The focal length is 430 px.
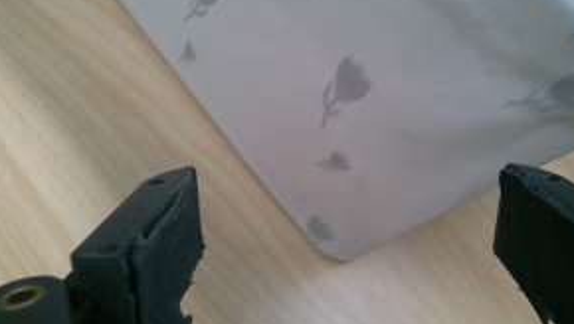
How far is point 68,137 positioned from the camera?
24.8cm

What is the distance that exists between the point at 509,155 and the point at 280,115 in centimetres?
11.4

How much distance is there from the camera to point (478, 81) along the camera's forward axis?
141 millimetres

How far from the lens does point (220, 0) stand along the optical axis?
0.707 ft

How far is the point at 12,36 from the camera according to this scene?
0.863 ft

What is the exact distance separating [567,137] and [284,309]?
6.80 inches

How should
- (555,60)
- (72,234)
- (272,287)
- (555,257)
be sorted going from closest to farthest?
(555,257), (555,60), (72,234), (272,287)

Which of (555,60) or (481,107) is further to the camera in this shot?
(481,107)

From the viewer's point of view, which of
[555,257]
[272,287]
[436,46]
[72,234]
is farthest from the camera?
[272,287]

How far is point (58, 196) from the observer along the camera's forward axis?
23.3 centimetres

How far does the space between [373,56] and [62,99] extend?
0.187 m

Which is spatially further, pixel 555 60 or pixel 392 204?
pixel 392 204

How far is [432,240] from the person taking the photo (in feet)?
0.992

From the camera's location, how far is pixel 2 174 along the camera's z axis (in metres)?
0.228

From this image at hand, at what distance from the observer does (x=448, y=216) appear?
31.7 centimetres

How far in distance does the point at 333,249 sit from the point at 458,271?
10.6 centimetres

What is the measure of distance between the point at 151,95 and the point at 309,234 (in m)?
0.132

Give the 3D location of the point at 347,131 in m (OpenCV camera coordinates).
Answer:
(0.028, -0.014, 0.195)

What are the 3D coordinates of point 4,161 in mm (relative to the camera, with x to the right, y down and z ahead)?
(-146, -1, 232)

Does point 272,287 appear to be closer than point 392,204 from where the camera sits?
No

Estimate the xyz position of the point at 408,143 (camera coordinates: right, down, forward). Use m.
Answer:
(0.051, -0.008, 0.175)

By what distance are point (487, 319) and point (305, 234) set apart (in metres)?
0.145

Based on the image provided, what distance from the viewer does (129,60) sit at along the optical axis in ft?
0.929
